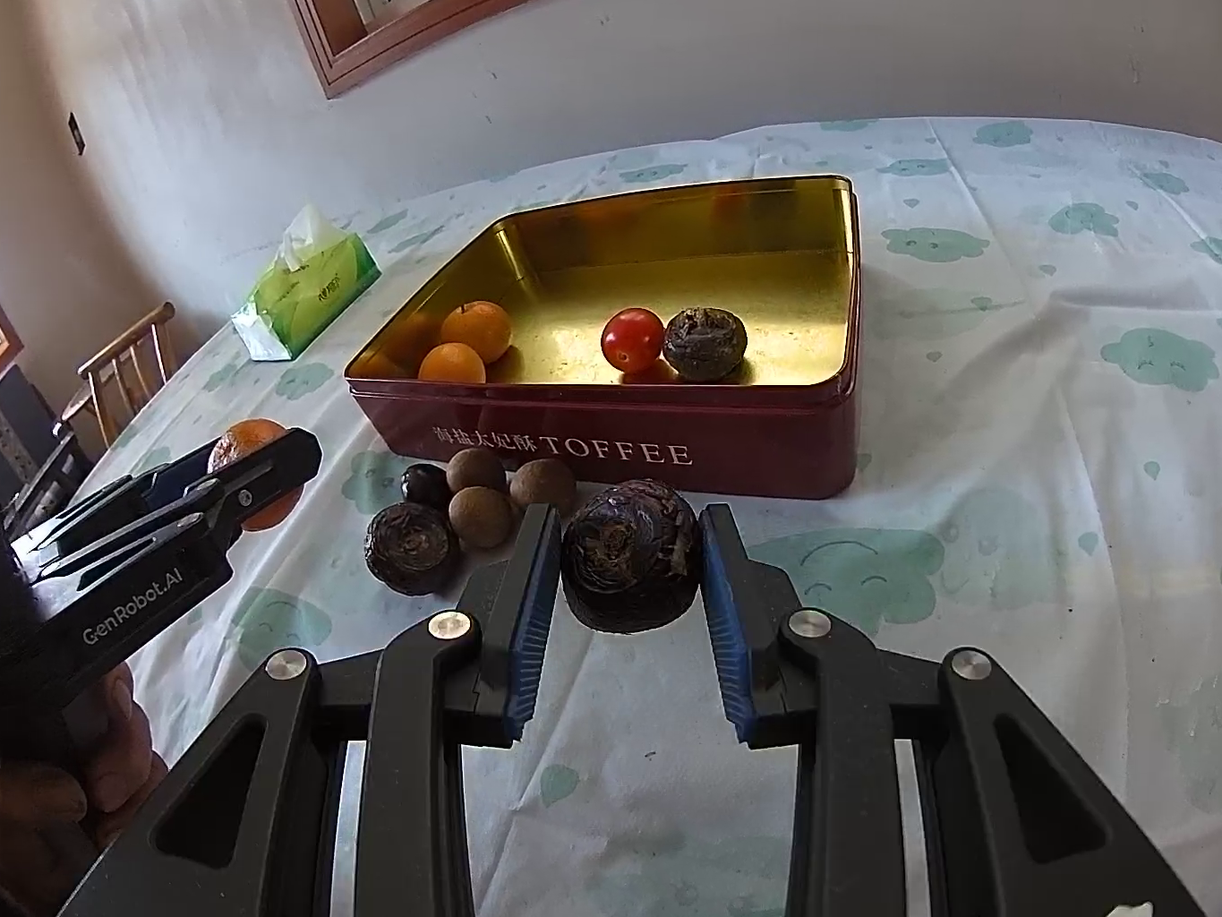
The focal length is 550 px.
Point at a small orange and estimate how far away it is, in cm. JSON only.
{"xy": [484, 326], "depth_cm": 29.7}
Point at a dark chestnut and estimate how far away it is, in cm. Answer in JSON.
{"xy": [414, 552], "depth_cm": 18.8}
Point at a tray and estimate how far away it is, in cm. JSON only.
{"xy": [763, 249], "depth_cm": 31.9}
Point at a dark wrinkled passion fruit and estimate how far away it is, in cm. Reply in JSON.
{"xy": [633, 544], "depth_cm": 10.7}
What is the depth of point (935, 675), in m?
0.066
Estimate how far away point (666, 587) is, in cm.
10.6
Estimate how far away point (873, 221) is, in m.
0.321
